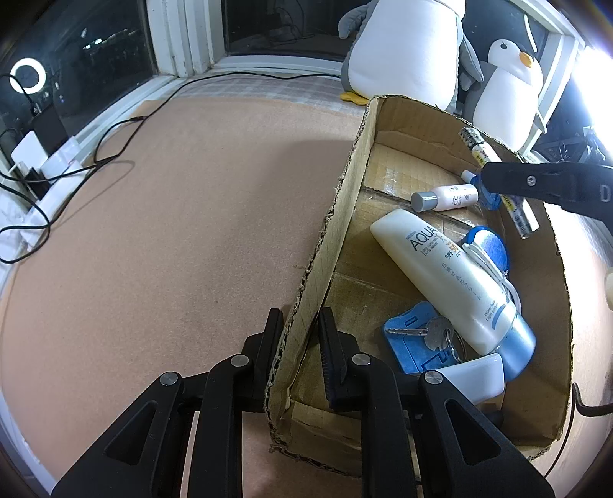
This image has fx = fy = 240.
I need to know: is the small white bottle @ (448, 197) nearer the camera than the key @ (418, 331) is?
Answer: no
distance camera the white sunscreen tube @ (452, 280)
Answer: 4.6 inches
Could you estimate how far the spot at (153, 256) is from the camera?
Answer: 5.9 inches
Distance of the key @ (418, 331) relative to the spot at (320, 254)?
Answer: 3.0 inches
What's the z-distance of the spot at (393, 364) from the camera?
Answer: 4.5 inches
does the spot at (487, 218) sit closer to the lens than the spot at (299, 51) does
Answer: yes
